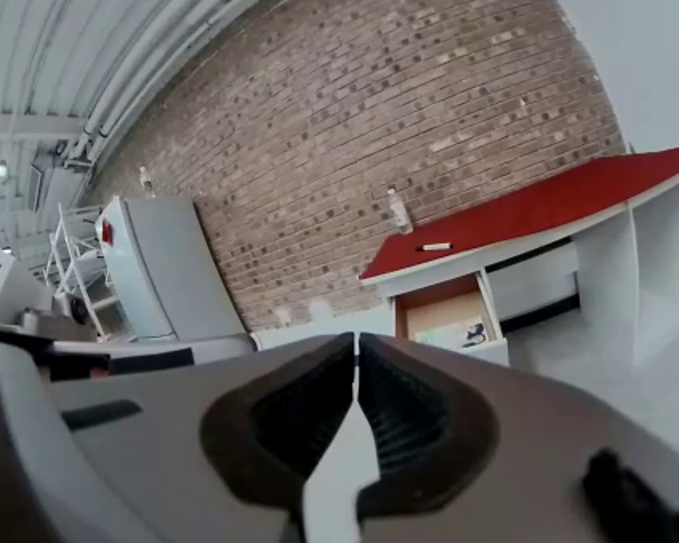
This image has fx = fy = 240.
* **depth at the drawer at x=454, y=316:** 0.75m
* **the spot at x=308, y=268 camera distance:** 1.53m
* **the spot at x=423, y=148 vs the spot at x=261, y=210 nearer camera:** the spot at x=423, y=148
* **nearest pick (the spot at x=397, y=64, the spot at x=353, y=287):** the spot at x=397, y=64
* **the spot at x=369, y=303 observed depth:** 1.48m
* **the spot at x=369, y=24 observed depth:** 0.89m
